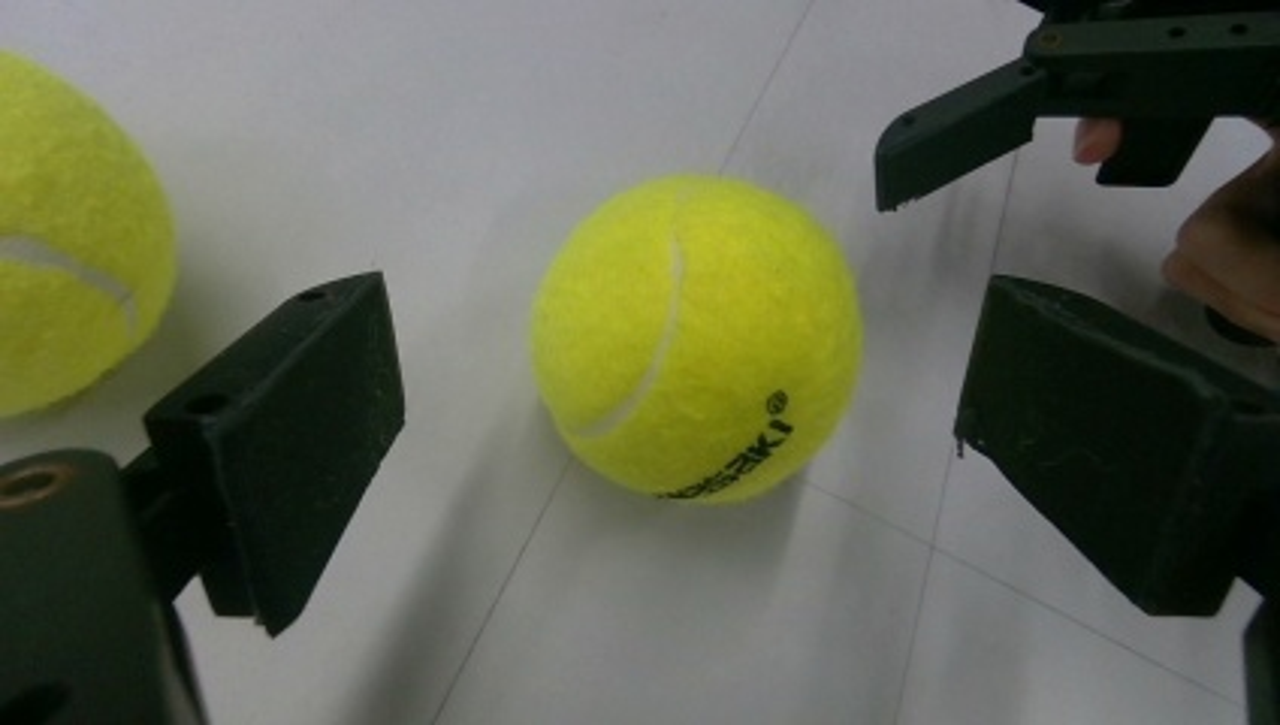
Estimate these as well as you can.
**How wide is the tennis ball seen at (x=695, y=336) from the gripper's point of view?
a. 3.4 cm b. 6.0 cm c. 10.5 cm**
b.

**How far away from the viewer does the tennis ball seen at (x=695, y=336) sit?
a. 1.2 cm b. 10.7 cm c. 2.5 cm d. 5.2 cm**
b.

